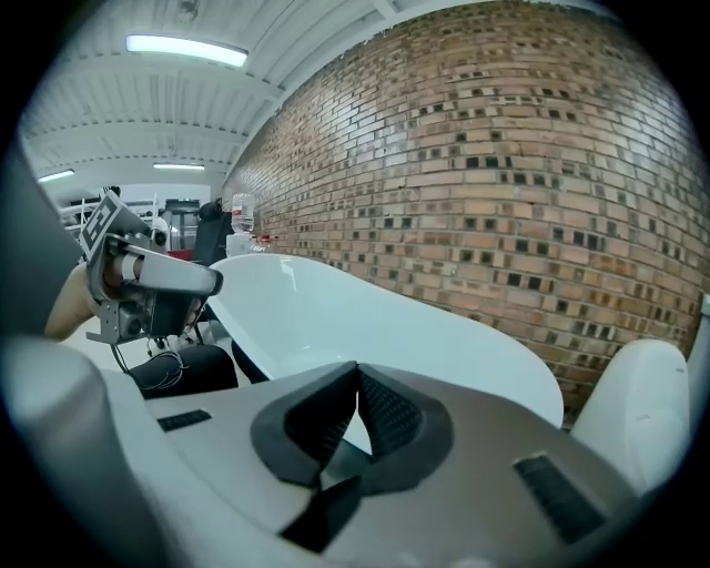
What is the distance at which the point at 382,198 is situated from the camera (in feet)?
2.439

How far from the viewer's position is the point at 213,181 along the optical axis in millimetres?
3385

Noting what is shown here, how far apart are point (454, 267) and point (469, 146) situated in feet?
1.575

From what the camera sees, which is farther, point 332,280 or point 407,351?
point 332,280

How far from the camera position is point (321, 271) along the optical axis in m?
0.954

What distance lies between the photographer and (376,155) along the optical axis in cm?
72.1

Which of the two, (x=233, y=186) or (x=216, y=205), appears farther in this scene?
(x=233, y=186)

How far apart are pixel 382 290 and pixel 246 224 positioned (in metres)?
1.705

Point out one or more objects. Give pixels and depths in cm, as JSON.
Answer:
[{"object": "tub", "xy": [365, 323], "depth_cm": 79.5}]

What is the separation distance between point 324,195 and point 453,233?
0.798 metres

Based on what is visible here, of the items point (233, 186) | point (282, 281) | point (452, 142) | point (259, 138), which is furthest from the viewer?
point (233, 186)

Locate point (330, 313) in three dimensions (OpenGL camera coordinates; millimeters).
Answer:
(-142, -180, -903)

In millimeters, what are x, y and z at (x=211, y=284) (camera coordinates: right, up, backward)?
(-137, -4, -131)

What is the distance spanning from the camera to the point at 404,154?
634mm

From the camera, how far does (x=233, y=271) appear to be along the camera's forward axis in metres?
0.697

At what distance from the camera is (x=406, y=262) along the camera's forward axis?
71.5 cm

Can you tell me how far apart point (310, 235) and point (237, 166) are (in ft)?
10.062

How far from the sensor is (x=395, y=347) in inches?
27.10
